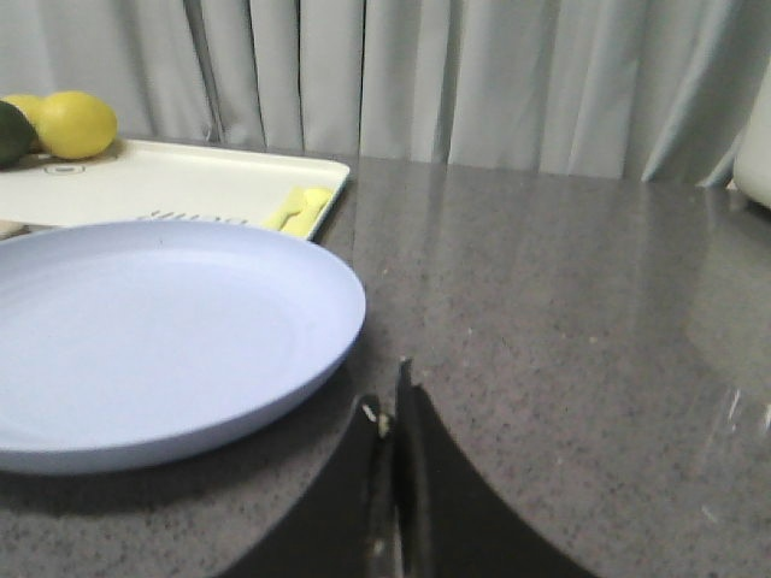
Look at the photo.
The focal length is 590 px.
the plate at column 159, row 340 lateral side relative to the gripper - left
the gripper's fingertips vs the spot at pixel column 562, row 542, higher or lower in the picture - higher
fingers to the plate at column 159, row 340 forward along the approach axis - 18.3 centimeters
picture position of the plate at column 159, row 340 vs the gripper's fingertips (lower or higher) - higher
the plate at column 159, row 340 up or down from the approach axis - down
